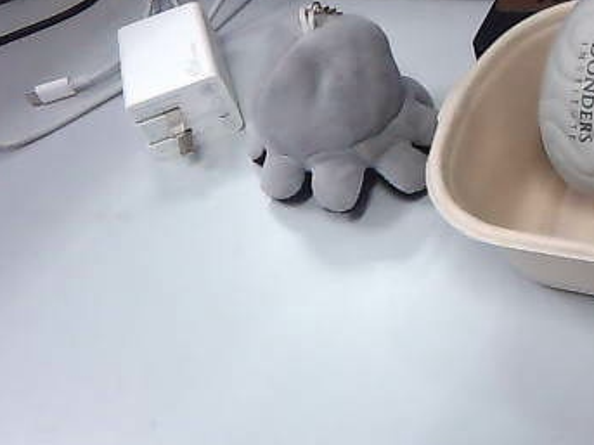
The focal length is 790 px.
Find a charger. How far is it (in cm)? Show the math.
Position in the image: (177, 85)
Endpoints: (124, 101), (224, 64)
Apparent size = √((224 − 124)² + (101 − 64)²) = 107 px
Real size ≈ 4.5 cm
Distance from the camera = focal length × real size ÷ apparent size = 790 × 4.5 ÷ 107 = 33.2 cm
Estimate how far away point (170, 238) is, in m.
0.33
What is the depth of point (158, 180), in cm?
35.1
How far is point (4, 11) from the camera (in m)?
0.49
